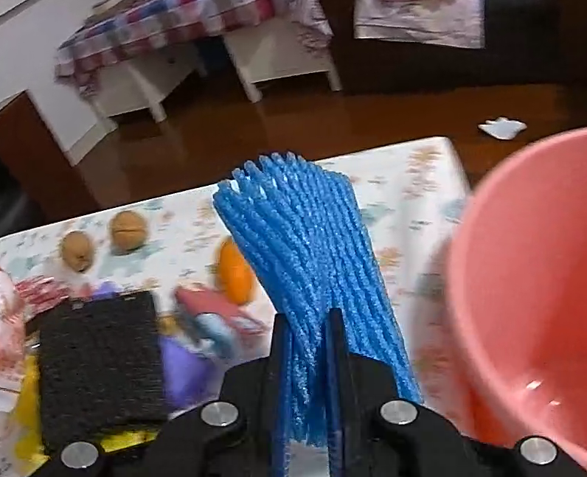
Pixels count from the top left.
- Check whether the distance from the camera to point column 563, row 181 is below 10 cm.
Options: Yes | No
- No
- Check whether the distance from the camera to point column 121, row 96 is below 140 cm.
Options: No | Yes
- No
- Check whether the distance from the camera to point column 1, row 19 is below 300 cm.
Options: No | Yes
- Yes
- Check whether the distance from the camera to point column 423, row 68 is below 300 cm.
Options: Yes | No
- Yes
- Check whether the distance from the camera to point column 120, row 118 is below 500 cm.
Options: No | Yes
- Yes
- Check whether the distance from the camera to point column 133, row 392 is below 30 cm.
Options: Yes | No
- Yes
